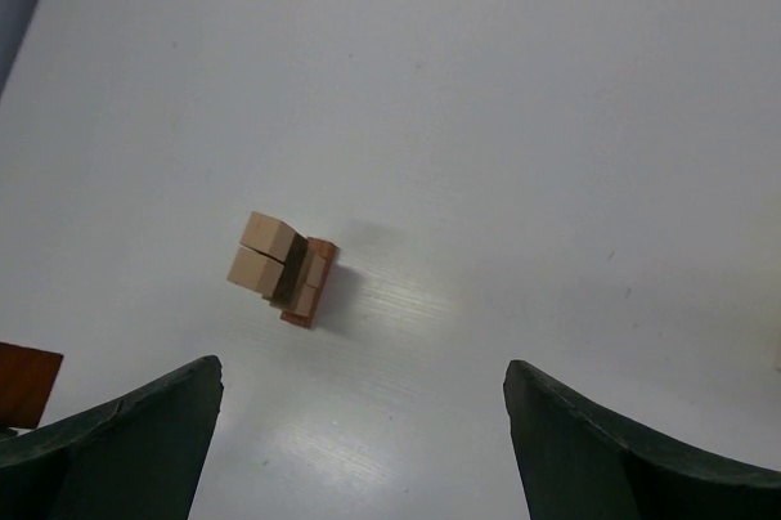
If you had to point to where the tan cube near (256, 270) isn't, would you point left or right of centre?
right
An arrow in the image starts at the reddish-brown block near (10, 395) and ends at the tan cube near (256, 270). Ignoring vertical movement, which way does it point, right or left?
right
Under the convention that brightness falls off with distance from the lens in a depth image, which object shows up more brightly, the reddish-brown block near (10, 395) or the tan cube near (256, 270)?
the reddish-brown block
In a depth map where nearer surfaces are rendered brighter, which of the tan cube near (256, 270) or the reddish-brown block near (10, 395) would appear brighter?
the reddish-brown block
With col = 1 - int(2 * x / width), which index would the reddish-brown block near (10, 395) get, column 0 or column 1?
column 1
